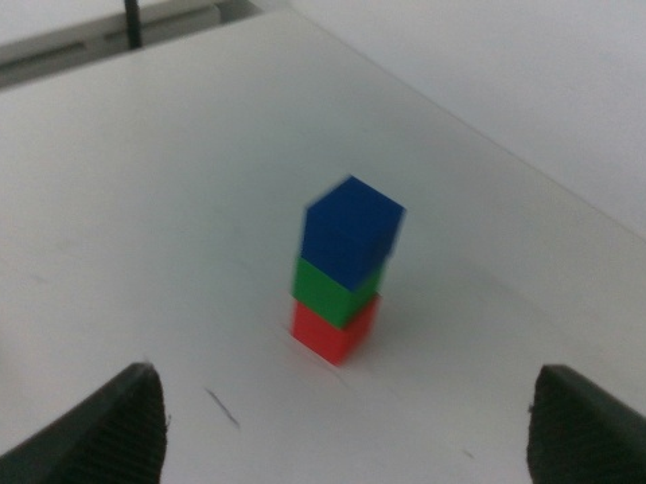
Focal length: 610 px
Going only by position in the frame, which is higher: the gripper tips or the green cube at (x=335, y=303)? In the frame, the green cube at (x=335, y=303) appears higher than the gripper tips.
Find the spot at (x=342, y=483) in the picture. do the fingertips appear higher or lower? The fingertips are higher in the picture.
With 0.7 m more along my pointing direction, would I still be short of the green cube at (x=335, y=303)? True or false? False
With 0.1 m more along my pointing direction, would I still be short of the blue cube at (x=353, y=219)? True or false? True
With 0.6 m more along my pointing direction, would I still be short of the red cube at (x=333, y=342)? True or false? False
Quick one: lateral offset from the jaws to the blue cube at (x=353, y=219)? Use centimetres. Estimate: 1.7 cm right.
